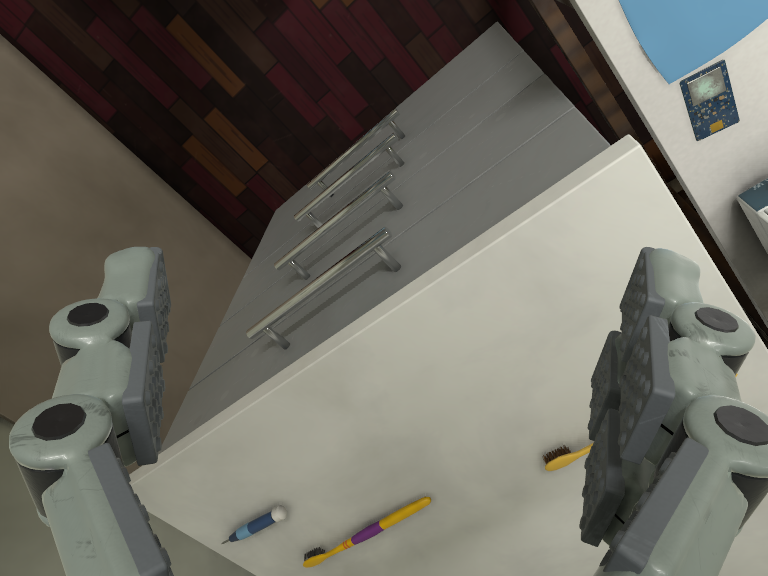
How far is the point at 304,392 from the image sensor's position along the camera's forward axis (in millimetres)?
508

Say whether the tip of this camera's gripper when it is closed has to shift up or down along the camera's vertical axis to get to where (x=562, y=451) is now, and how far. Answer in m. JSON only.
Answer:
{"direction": "down", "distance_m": 0.156}

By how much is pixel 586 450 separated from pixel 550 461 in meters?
0.036

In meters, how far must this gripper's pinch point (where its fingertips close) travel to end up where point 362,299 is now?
0.409

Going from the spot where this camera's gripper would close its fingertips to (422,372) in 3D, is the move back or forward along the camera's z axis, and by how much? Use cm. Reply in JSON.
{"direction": "forward", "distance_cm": 34.3}

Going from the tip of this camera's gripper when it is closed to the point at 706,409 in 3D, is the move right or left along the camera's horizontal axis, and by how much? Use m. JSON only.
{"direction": "right", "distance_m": 0.049}

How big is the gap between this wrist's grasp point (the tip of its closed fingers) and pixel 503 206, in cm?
35.9

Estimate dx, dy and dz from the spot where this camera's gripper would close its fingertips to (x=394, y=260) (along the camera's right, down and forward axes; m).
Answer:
(0.008, -0.030, 0.392)

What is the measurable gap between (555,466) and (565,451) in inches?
0.69

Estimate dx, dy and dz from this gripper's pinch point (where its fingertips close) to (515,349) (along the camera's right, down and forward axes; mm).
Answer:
(111, 50, 324)

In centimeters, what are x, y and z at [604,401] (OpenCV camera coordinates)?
(5.3, 2.7, 13.1)

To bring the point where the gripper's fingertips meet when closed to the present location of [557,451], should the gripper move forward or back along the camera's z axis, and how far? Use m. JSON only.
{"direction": "forward", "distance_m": 0.387}

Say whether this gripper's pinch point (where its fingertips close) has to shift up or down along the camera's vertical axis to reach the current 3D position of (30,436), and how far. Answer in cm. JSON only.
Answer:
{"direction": "down", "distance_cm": 2.1}

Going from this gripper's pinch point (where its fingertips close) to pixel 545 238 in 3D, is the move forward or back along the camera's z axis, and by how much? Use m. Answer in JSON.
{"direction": "forward", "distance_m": 0.264}

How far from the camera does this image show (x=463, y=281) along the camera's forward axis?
43.4cm

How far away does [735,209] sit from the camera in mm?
544

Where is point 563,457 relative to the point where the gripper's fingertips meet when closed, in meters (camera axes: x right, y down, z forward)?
(0.170, 0.160, 0.376)

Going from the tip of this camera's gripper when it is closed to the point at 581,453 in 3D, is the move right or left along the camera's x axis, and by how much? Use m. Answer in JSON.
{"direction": "right", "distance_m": 0.185}

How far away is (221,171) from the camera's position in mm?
1344

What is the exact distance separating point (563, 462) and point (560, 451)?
0.039 feet
